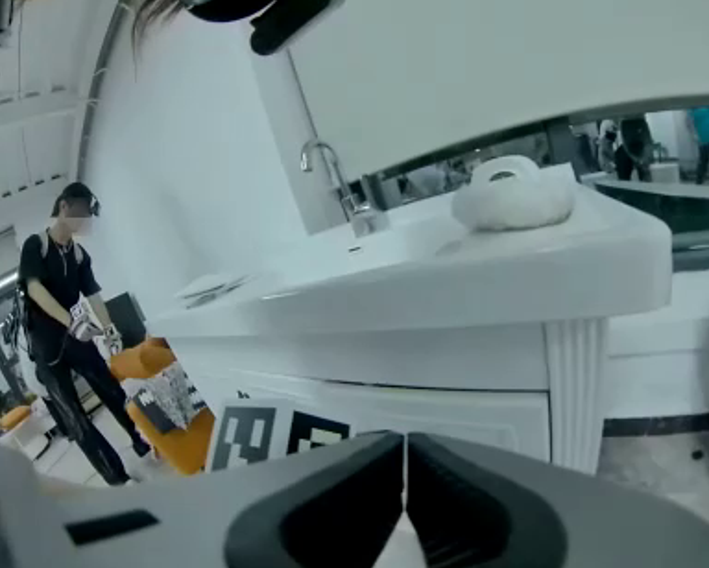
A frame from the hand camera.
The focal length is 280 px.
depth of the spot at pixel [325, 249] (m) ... 0.778
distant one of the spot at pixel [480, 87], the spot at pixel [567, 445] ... spot at pixel [480, 87]
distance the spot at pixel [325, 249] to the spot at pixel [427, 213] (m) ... 0.297
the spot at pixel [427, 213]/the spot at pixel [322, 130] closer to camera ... spot at pixel [427, 213]
